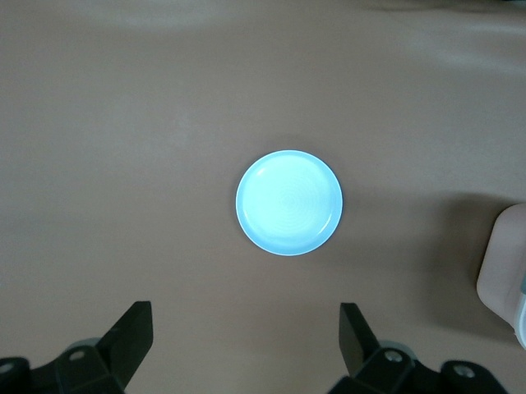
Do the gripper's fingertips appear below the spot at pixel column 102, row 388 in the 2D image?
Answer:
no
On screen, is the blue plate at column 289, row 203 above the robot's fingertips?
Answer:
yes
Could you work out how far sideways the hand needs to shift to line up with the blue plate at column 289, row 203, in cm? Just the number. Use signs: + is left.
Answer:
-5.3
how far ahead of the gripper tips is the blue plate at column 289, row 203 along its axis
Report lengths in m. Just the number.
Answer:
0.411
